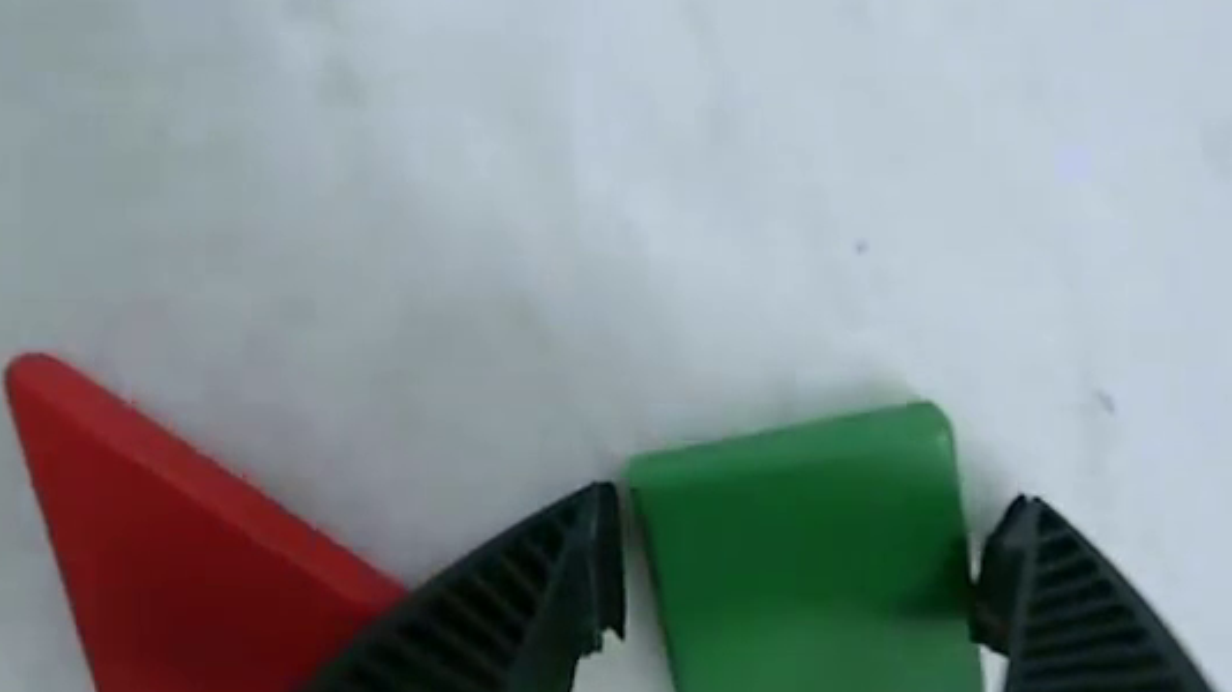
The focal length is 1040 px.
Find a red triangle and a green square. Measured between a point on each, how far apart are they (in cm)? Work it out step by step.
Red triangle: pixel (164, 552), depth ≈ 11.5 cm
Green square: pixel (810, 575), depth ≈ 11.6 cm
Gap in the image plane ≈ 7.1 cm
Depth gap = 11.6 - 11.5 = 0.1 cm
Straight-line distance = sqrt(gap in the image plane^2 + depth gap^2) = sqrt(7.1^2 + 0.1^2) = 7.1 cm
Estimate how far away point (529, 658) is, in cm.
9.9
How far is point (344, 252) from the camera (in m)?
0.116
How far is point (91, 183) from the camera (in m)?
0.114
